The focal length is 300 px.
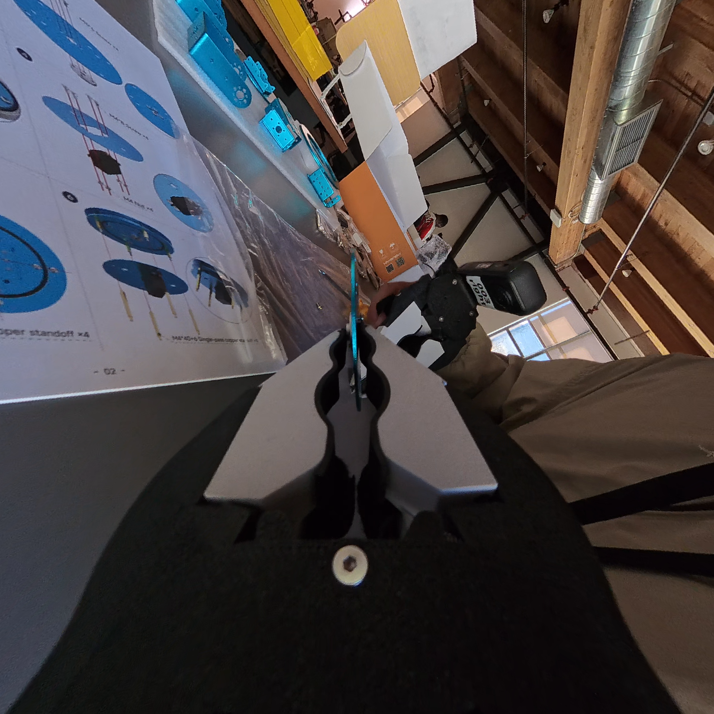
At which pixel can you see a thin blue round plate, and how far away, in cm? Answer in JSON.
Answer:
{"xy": [353, 293], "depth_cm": 11.9}

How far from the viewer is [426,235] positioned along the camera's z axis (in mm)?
3954

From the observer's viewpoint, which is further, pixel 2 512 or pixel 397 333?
pixel 397 333

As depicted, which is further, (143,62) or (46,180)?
(143,62)

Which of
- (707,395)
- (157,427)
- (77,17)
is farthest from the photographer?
(707,395)

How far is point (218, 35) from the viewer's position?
1.079ft

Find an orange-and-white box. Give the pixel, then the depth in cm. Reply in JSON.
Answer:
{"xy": [378, 216], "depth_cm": 63.8}

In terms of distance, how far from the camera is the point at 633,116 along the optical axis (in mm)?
2606

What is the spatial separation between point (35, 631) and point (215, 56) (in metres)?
0.44

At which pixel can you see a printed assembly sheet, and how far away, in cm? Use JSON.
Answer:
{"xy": [96, 193], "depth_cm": 14.0}

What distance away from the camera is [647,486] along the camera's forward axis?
21.1cm

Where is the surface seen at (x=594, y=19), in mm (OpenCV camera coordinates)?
(1920, -2736, 2426)

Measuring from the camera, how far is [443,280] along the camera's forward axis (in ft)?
1.00

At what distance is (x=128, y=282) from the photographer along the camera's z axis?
13.3 centimetres

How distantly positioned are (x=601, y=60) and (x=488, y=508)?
14.059 ft

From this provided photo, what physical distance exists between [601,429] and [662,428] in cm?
4.0

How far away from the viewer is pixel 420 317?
30.0 cm

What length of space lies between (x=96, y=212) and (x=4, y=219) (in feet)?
0.12

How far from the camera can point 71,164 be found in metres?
0.14

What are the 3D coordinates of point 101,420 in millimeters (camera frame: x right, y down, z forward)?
(-87, 22, 102)
